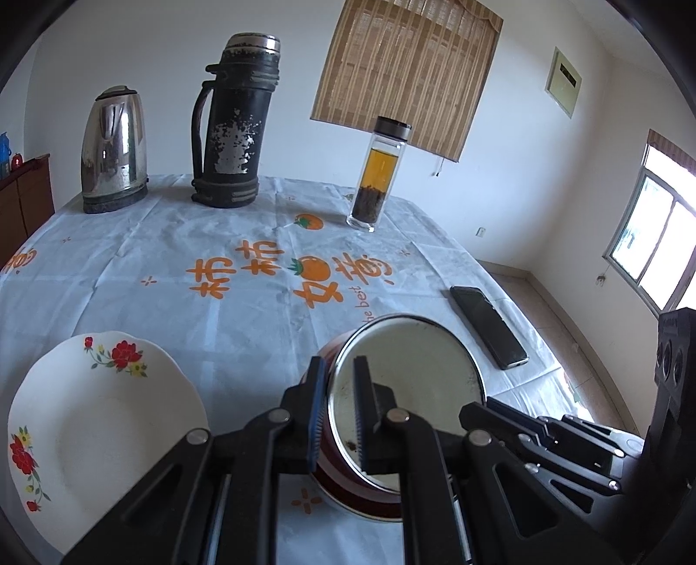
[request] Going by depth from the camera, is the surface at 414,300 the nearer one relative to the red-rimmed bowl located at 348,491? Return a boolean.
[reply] False
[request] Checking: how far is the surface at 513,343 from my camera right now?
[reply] 33.2 centimeters
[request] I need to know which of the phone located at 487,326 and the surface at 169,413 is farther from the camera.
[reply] The phone located at 487,326
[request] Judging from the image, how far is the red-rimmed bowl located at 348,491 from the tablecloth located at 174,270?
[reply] 29.9 centimeters
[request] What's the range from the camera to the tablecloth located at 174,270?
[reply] 27.9 centimeters
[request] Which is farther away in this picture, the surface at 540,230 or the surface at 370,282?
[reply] The surface at 540,230
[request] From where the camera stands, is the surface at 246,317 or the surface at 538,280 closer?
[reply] The surface at 246,317
